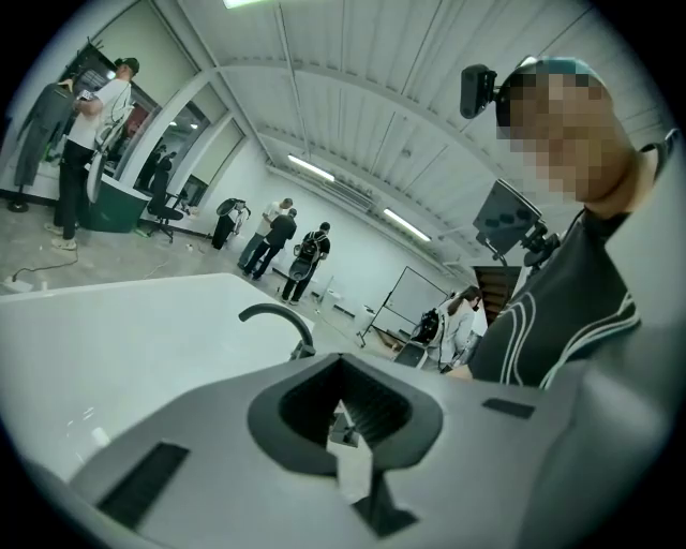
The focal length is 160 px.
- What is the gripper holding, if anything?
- Nothing that can be clearly seen.
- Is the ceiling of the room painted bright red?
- No, it is whitish.
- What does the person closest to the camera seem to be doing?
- They seem to be operating or setting up a gripper device beside a white basin or surface.
- In three-dimensional space, how far apart are the faucet located at column 296, row 322 and the point at column 405, row 166? Use a full sentence.
- distance from the faucet located at column 296, row 322 to the point at column 405, row 166 is roughly 2.65 metres
